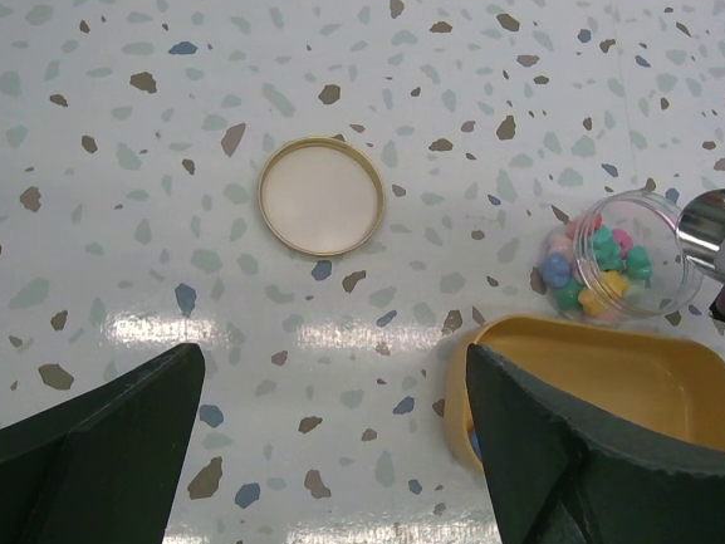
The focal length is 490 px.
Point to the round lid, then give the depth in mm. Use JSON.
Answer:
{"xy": [322, 197], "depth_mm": 340}

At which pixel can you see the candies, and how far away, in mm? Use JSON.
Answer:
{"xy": [597, 270], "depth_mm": 332}

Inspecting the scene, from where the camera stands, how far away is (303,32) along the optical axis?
0.373m

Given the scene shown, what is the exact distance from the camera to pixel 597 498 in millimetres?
69

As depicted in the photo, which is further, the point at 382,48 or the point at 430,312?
the point at 382,48

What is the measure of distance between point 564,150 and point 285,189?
0.224 meters

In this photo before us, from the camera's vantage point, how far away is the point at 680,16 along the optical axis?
45.1 cm

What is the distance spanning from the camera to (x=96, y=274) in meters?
0.301

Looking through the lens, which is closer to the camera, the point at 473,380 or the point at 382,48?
the point at 473,380

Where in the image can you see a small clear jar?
(669, 251)

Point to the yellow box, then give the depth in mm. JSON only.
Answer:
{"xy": [616, 383], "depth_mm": 346}

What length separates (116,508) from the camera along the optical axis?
9.3 centimetres

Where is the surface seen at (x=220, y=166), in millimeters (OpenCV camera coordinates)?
(-97, -72, 334)

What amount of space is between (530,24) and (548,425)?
1.384 ft

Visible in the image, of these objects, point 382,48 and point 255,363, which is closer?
point 255,363

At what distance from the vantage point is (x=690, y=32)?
17.65 inches

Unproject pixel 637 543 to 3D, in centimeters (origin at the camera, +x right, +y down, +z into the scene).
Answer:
(3.4, 3.4, 6.0)

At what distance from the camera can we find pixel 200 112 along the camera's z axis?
34.1 centimetres

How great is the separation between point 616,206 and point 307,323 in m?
0.259

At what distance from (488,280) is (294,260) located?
13.7 cm

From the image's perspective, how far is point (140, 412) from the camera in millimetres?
103
